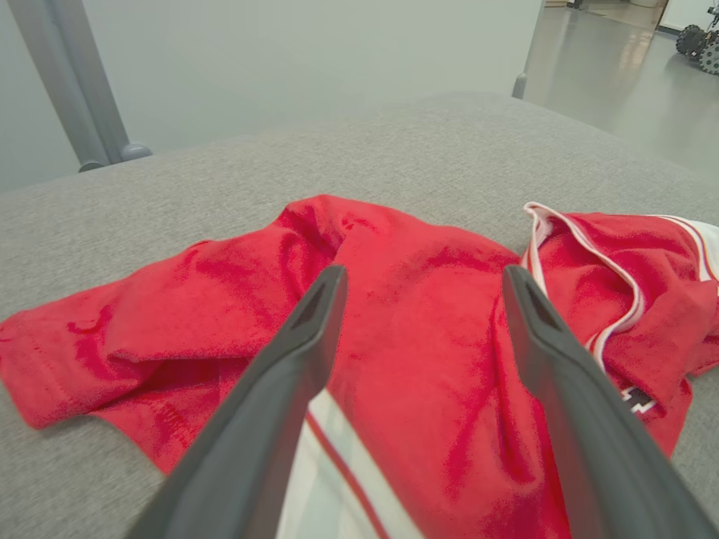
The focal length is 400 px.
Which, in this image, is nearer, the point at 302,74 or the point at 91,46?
the point at 91,46

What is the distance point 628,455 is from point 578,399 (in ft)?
0.04

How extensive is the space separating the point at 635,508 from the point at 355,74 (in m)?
0.89

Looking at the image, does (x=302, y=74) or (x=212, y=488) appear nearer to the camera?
(x=212, y=488)

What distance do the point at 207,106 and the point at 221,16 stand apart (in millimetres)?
139

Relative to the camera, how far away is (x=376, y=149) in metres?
0.35

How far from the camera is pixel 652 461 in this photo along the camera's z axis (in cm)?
5.6

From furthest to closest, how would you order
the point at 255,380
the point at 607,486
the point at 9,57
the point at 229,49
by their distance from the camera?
the point at 229,49
the point at 9,57
the point at 255,380
the point at 607,486

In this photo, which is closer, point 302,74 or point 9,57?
point 9,57

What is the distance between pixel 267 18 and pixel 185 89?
0.17m

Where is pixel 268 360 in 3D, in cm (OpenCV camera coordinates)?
(-1.8, 1.8, 8.1)

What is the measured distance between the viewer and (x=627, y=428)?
0.199ft

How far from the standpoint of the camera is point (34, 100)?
1.707 ft

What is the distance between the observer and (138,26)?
543 mm

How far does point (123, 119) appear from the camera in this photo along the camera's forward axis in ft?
1.98

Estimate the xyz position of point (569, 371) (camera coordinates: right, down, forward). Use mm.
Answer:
(40, 20, 72)

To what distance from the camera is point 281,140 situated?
33.9cm

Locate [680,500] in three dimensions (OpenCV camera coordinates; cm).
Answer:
(4.6, 3.4, 5.1)

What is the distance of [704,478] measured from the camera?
16.4 cm

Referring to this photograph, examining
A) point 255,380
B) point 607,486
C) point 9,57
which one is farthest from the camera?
point 9,57

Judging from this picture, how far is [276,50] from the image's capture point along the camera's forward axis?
0.68 metres

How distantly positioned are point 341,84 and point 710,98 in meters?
2.25

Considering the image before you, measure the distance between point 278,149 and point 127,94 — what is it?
0.40 metres
